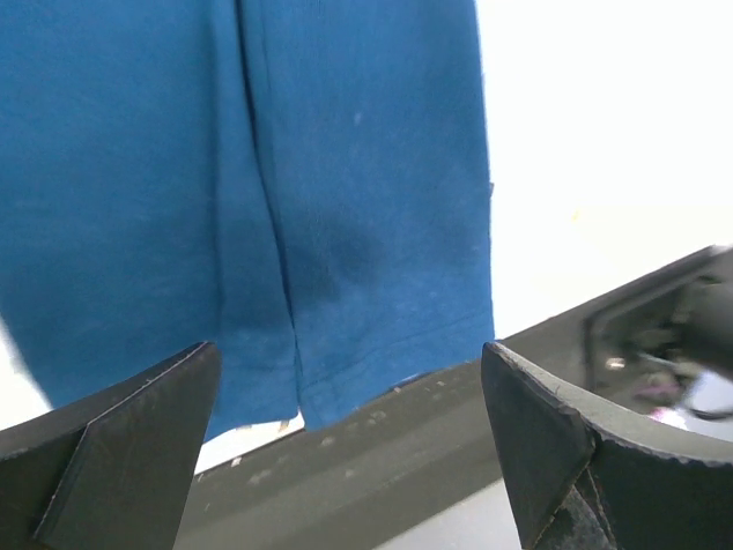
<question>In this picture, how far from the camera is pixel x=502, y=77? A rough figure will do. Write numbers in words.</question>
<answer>Eight inches.</answer>
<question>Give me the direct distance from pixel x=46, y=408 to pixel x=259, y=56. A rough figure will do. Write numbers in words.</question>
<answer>Six inches.</answer>
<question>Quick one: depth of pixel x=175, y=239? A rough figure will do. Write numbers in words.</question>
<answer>Seven inches.</answer>
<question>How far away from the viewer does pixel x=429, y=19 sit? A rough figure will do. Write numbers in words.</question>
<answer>Seven inches.</answer>
